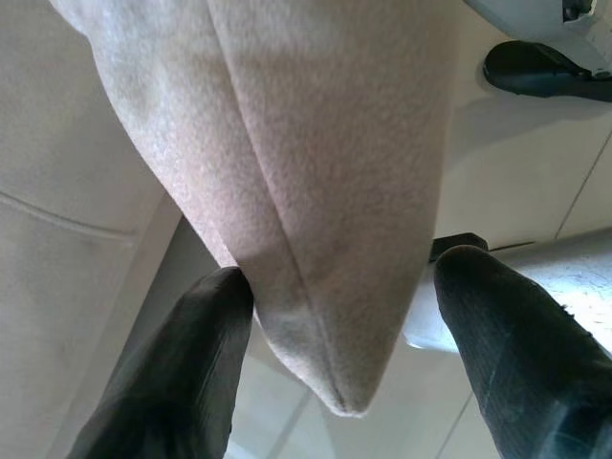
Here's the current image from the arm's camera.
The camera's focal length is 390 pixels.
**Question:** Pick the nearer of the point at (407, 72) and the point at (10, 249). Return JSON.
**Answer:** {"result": "point at (407, 72)"}

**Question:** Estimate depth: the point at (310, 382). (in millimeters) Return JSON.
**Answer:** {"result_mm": 92}

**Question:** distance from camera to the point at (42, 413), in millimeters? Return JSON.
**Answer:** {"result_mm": 347}

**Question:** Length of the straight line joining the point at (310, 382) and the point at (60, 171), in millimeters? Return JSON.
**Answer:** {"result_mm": 266}

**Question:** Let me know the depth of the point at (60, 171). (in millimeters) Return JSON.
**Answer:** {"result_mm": 275}

